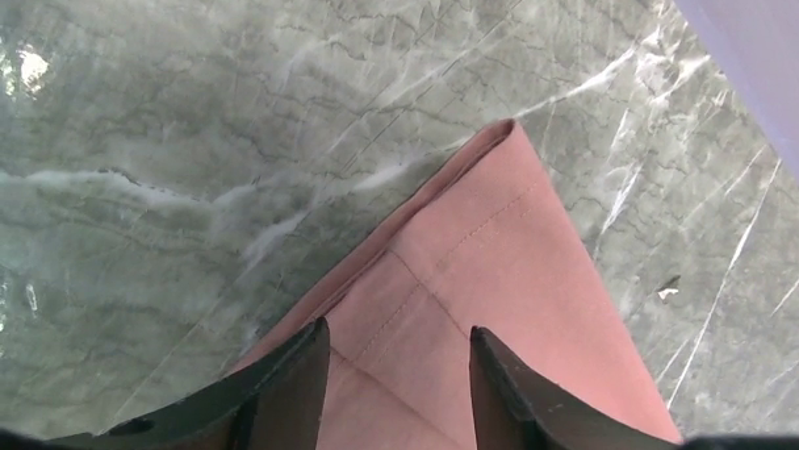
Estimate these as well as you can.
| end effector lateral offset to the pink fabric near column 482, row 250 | right by 3 centimetres |
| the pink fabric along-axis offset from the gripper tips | 4 centimetres |
